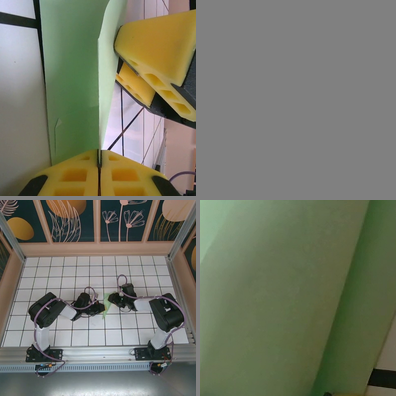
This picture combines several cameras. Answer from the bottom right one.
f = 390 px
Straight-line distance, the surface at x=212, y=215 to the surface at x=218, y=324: 36 mm.
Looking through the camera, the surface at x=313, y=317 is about 89 mm away.
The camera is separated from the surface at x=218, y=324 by 99 mm.
